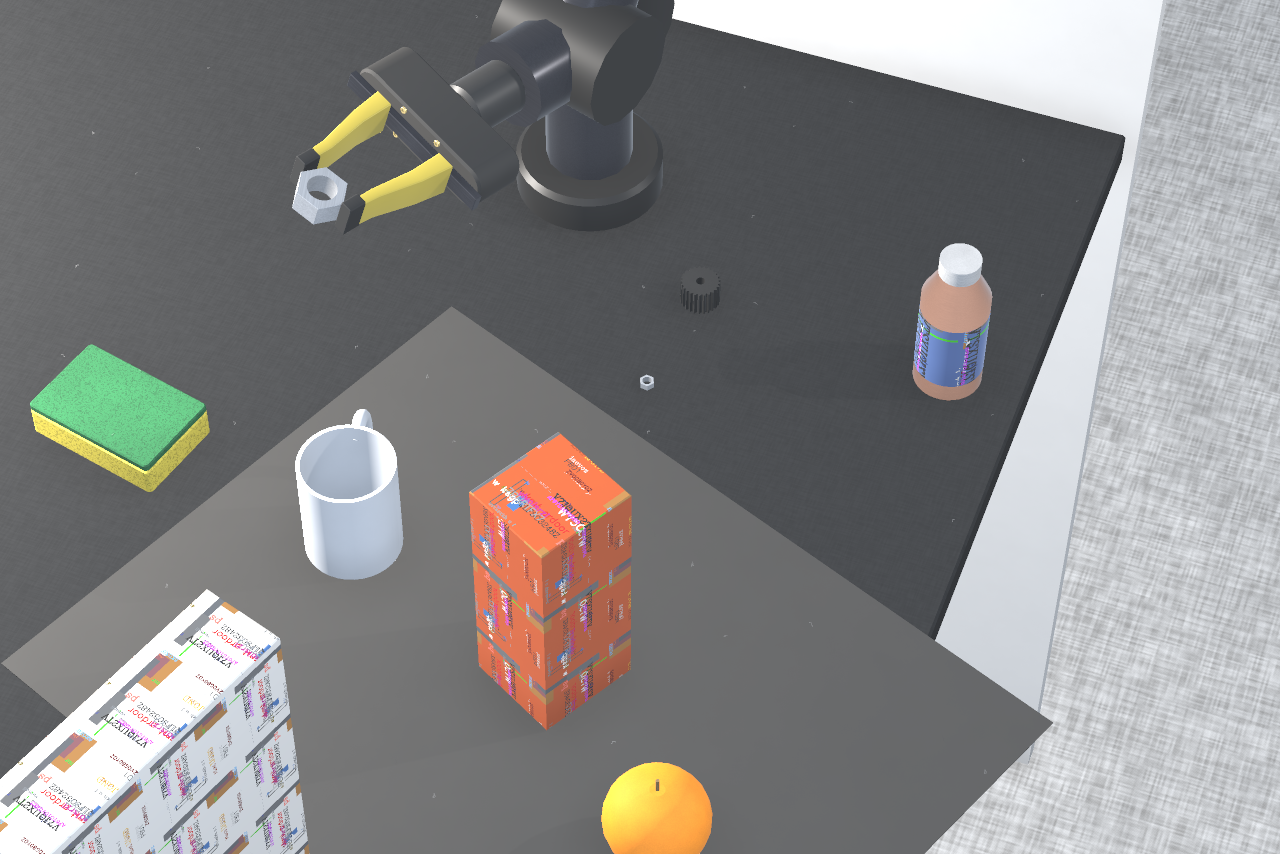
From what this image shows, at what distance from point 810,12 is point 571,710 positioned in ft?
2.181

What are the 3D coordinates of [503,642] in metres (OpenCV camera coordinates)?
(-0.090, 0.142, 2.094)

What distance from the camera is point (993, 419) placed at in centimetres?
229.4

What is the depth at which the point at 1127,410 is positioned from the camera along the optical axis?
11.285ft

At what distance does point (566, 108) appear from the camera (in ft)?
7.696

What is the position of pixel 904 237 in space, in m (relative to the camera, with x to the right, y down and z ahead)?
(0.200, -0.143, 2.409)

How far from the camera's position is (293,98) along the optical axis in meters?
2.502

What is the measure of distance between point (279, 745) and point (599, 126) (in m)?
0.664

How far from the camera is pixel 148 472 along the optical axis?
7.312 feet

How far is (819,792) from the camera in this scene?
2.087 meters

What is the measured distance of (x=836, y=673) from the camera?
2.148 metres

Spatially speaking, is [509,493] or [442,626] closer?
[509,493]

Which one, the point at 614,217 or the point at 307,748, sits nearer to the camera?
the point at 307,748

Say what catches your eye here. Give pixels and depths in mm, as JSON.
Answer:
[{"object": "mug", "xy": [350, 500], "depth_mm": 2133}, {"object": "bottle", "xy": [953, 325], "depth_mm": 2243}]

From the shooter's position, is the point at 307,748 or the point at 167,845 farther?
the point at 307,748

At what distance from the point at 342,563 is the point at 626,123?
420mm

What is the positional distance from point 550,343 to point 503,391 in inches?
2.27

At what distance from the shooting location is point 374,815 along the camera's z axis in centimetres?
207.4
